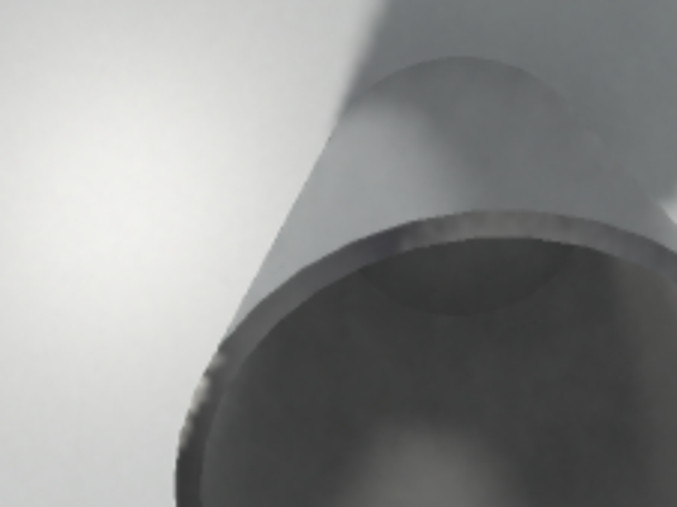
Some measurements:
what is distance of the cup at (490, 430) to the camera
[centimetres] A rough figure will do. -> 21 centimetres.
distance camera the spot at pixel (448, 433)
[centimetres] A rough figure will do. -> 21 centimetres.
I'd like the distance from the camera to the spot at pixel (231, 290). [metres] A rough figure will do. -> 0.24 metres.
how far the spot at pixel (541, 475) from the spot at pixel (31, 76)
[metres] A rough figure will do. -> 0.11 metres.
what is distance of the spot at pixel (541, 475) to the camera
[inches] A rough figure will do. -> 8 inches.
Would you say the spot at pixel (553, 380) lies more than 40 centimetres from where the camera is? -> No.
